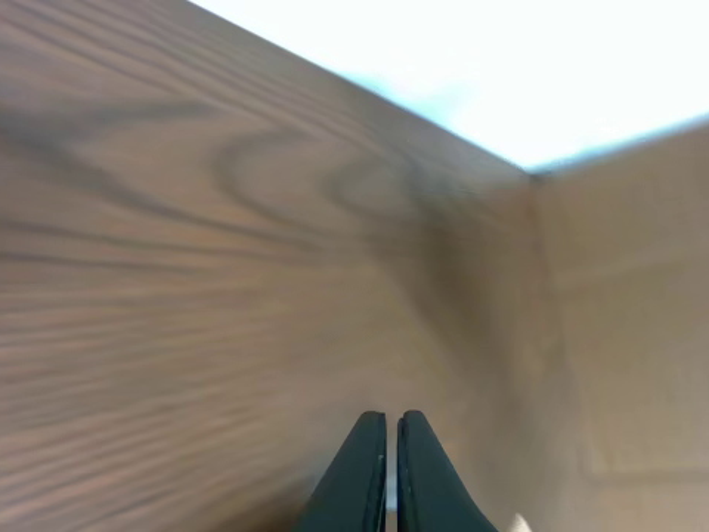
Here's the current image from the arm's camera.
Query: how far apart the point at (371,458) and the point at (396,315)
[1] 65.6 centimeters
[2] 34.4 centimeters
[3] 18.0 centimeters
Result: [2] 34.4 centimeters
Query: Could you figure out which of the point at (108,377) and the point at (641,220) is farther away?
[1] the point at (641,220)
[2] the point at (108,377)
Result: [1] the point at (641,220)
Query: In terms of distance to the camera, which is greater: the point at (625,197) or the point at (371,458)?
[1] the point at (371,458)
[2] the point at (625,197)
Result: [2] the point at (625,197)
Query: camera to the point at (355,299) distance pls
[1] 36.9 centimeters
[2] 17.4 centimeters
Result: [1] 36.9 centimeters
